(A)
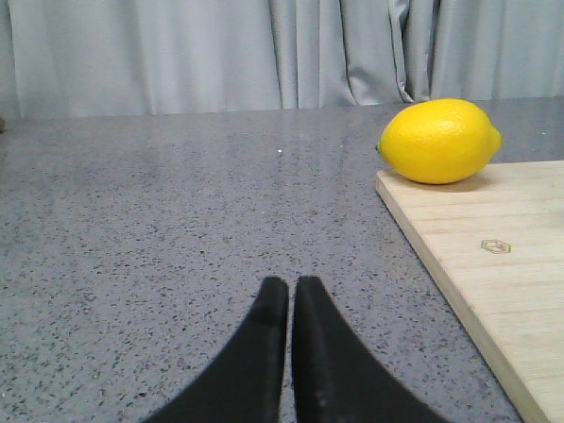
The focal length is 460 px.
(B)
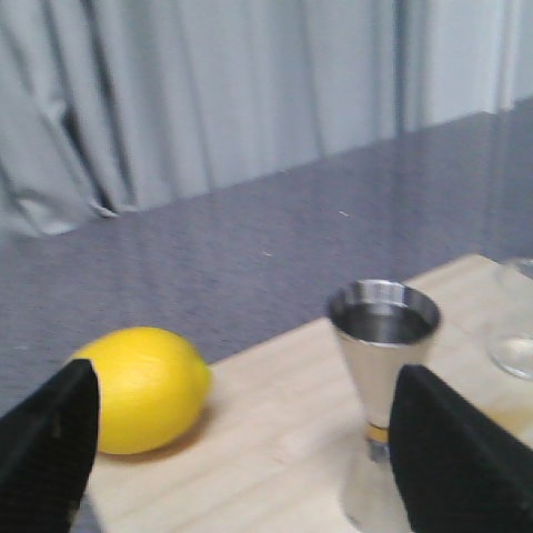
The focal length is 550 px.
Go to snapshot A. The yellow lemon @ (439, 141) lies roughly 25.4 cm from the fingertips.
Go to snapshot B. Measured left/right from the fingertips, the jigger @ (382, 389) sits 5.7 cm right.
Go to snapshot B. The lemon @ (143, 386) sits 18.4 cm from the gripper's fingertips.
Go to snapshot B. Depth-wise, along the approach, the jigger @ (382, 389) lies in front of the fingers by 9.6 cm.
